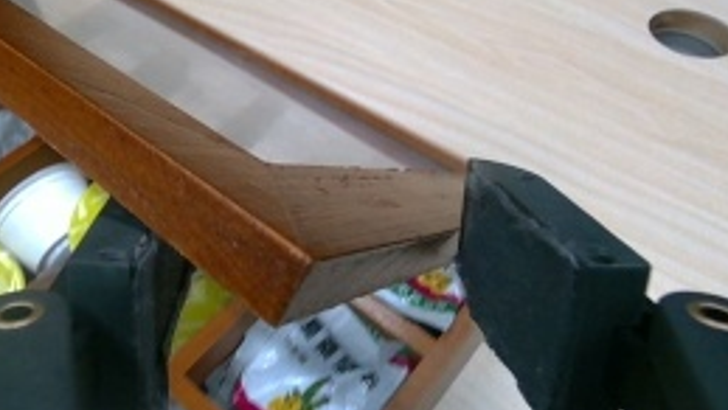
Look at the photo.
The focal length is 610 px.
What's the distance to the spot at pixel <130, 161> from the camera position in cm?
7.1

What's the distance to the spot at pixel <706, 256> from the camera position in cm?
30.5

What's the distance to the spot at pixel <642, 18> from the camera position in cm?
41.6

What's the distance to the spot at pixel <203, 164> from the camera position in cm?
7.4

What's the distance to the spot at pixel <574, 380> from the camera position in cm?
7.9

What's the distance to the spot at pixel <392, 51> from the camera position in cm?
38.3

